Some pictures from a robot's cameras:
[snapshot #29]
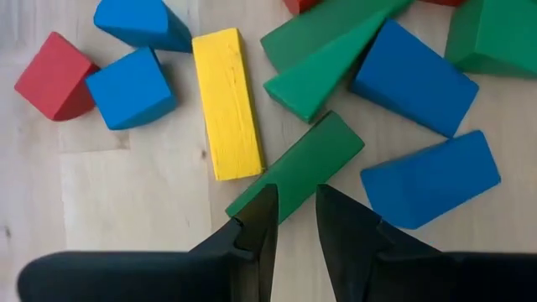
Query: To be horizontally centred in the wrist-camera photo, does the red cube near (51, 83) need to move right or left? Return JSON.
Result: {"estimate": "right"}
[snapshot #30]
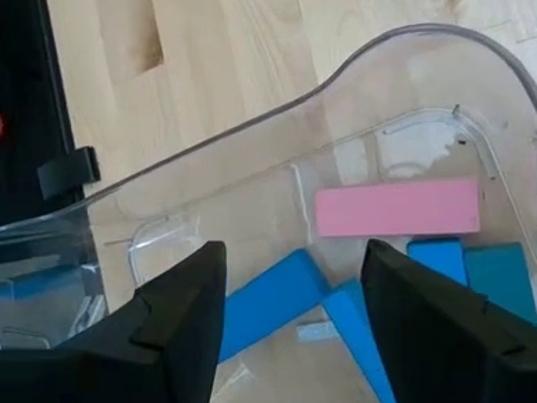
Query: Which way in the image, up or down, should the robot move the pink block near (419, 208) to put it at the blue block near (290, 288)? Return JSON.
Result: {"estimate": "down"}
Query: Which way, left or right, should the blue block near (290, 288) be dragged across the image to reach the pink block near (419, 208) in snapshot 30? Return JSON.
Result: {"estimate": "right"}
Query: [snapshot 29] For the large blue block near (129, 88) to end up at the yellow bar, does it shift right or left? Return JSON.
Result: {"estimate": "right"}
